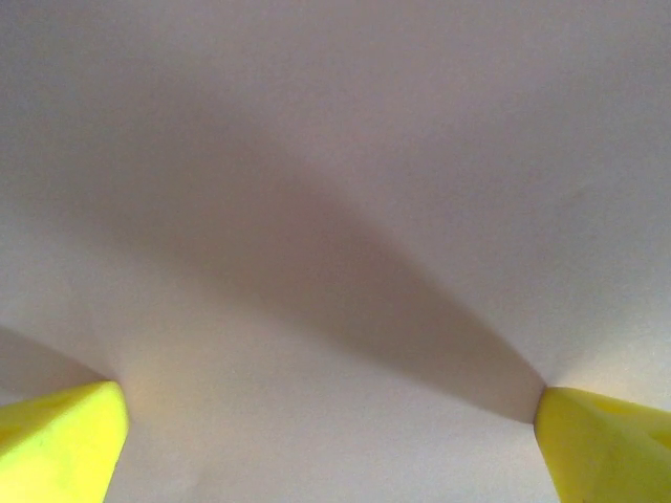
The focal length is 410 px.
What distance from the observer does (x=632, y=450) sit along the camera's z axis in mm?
66

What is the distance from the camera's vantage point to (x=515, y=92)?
68mm

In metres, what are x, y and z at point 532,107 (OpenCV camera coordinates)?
(0.034, -0.025, 0.069)

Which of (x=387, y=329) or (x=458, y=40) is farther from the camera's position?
(x=387, y=329)

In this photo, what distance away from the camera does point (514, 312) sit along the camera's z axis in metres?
0.08

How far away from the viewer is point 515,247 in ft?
0.26

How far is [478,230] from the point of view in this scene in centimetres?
7.8

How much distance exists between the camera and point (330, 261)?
3.18 inches

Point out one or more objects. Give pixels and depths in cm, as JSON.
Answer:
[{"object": "paper", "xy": [336, 157], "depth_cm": 7.3}]

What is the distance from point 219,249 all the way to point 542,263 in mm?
63

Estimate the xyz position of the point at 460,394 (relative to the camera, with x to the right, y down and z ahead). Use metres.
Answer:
(0.030, 0.032, 0.093)

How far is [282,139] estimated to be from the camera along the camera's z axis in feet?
0.24

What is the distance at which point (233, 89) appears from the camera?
69mm

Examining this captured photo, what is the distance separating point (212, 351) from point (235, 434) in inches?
0.95

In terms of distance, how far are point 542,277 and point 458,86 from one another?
0.133 feet

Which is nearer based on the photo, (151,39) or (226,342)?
(151,39)

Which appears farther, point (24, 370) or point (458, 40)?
point (24, 370)

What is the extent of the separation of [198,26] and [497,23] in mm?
47
